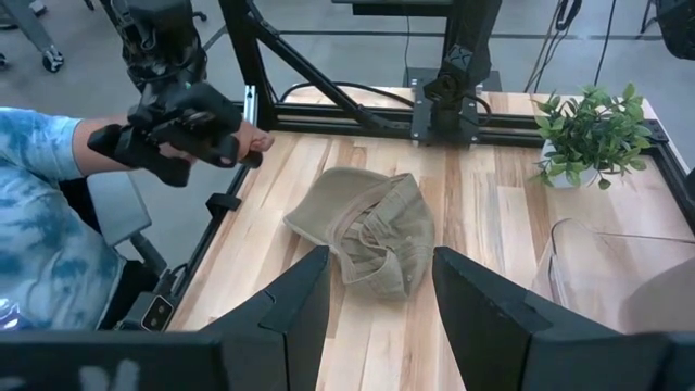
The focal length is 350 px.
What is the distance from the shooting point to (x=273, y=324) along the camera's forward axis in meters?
0.060

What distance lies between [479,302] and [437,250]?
0.096 feet

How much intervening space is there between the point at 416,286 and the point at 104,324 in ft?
1.724

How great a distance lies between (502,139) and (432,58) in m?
2.078

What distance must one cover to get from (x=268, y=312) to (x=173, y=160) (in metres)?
0.376

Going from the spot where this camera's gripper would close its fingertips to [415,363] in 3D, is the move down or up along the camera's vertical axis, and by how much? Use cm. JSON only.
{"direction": "down", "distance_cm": 18.4}

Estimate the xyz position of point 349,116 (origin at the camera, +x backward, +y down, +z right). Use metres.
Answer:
(-0.736, -0.168, 0.001)

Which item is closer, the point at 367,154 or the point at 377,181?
the point at 377,181

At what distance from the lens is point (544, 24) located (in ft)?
8.972

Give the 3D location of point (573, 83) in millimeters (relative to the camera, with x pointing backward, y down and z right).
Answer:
(-2200, -719, 1417)

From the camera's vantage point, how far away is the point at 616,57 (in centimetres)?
235.2

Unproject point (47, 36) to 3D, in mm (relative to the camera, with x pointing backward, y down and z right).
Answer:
(-2828, -1302, -2439)

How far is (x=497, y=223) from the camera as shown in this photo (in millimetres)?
553

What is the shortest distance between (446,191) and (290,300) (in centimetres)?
56.4

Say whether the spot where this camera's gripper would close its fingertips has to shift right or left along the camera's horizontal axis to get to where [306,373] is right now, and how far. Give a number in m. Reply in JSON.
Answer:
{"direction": "left", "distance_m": 0.019}

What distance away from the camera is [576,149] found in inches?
20.40

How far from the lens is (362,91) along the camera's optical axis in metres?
0.815

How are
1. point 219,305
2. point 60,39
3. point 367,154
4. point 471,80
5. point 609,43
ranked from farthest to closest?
point 60,39
point 609,43
point 367,154
point 471,80
point 219,305

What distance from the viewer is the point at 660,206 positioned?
0.549 meters

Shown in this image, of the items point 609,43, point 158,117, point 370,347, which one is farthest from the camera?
point 609,43

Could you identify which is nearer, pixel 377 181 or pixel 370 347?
pixel 370 347

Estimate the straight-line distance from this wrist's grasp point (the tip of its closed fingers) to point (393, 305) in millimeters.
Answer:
393

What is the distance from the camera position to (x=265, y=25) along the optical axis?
0.585 metres

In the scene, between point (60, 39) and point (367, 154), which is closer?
point (367, 154)

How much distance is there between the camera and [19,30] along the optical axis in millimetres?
3392

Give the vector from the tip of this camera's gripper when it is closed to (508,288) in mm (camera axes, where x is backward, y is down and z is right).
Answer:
(34, 1, 24)

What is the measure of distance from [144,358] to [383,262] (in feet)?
1.529
